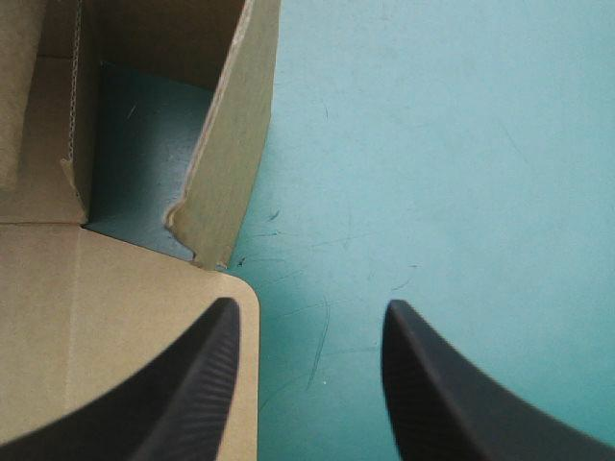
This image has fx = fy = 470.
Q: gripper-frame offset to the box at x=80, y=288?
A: Left by 122 millimeters, down by 57 millimeters and forward by 119 millimeters
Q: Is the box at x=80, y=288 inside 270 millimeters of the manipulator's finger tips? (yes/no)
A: Yes
